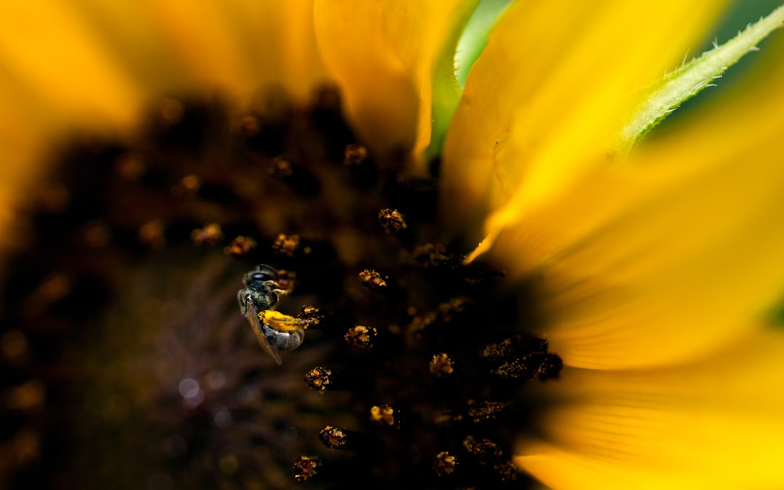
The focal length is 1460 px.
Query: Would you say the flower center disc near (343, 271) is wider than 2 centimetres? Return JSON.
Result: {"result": true}
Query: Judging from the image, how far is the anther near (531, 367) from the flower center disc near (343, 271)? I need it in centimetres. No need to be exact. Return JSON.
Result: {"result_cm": 2}
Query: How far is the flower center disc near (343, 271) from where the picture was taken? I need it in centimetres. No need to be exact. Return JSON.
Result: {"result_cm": 11}
